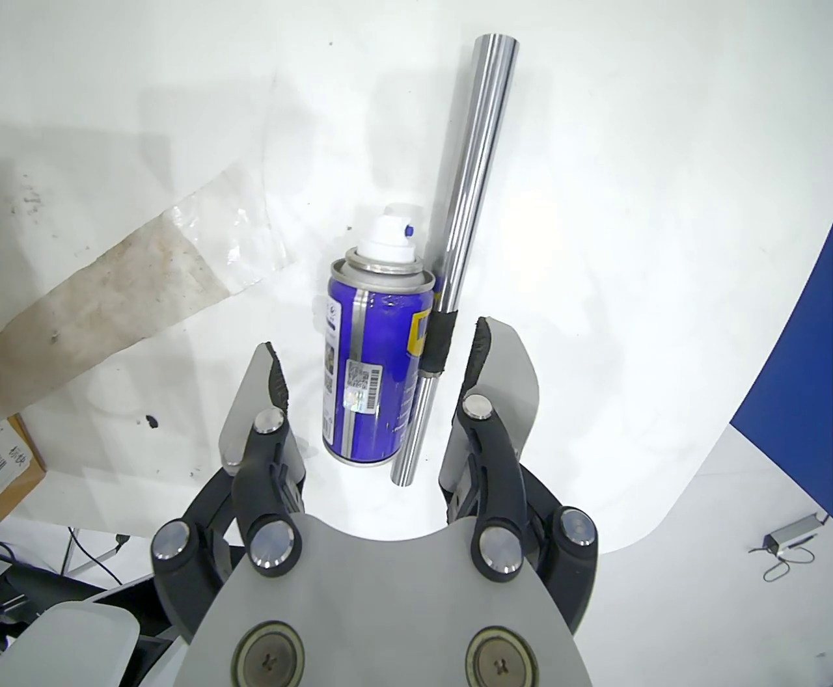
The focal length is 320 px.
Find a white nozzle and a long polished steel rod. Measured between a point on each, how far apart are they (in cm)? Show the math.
White nozzle: pixel (386, 242), depth ≈ 12.2 cm
Long polished steel rod: pixel (466, 215), depth ≈ 12.9 cm
Difference across the image ≈ 3.6 cm
Depth difference = 12.9 - 12.2 = 0.7 cm
Total distance = sqrt(difference across the image^2 + depth difference^2) = sqrt(3.6^2 + 0.7^2) = 3.7 cm
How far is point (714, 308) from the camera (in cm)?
15.6
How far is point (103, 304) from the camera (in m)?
0.167
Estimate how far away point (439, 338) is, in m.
0.150
